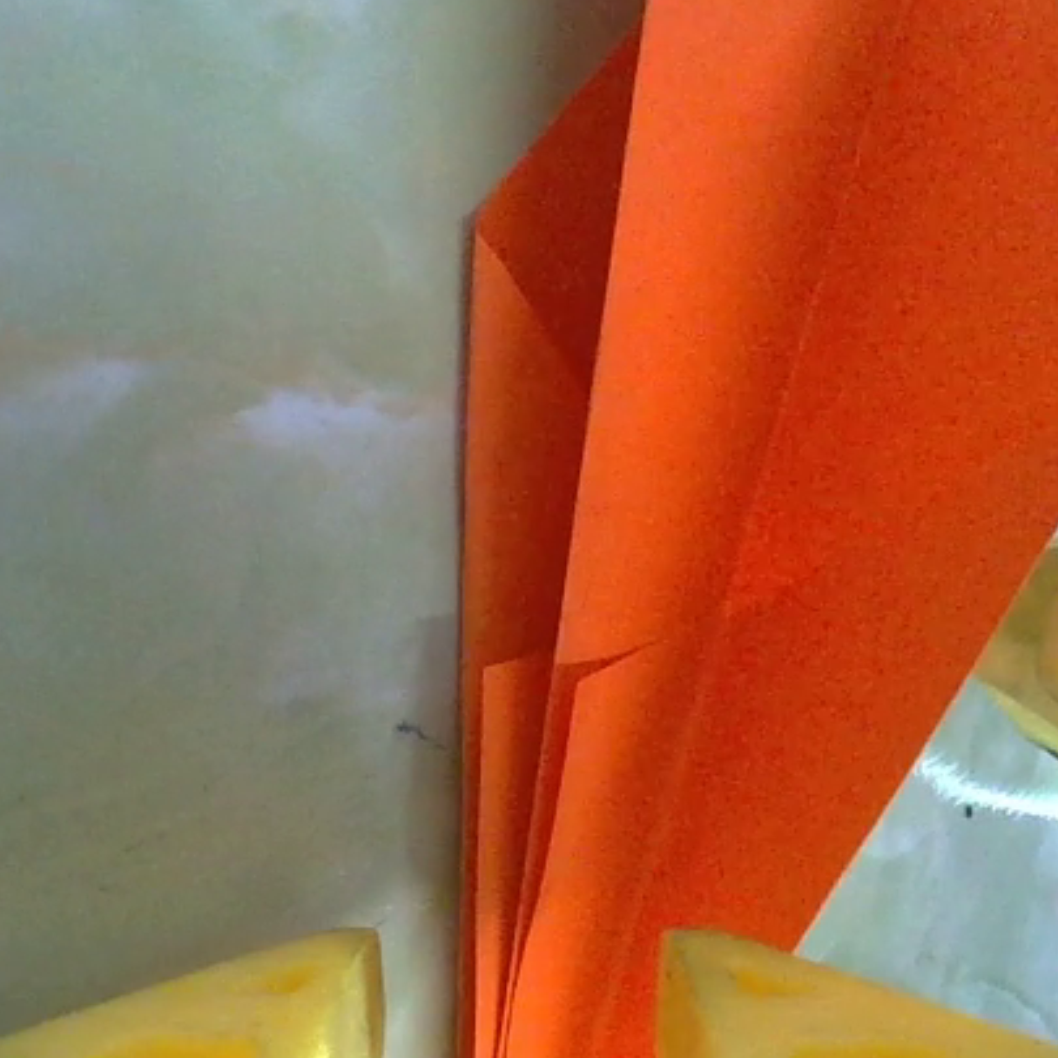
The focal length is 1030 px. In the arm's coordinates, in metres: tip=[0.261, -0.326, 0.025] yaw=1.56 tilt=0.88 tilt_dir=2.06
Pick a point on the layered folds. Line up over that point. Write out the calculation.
Layered folds: pixel (769, 492)
Where the gripper would land: (428, 876)
Error right in the image ≈ 0.039 m
Error up in the image ≈ 0.038 m
Image right, in the arm's axes = (cos(yaw), sin(yaw)) = (cos(1.56), sin(1.56)) = (0.011, 1.000)
Image up, in the arm's axes = (-sin(yaw), cos(yaw)) = (-1.000, 0.011)
Move = error right * image right + error up * image up = 0.039 * (0.011, 1.000) + 0.038 * (-1.000, 0.011) = (-0.038, 0.039) m
Goal = tip + move = (0.261, -0.326) + (-0.038, 0.039) = (0.223, -0.287) m
Length of the move = sqrt((-0.038)^2 + 0.039^2) = 0.054 m
Lined up already (within 0.02 m)? 0.054 >= 0.02, so no
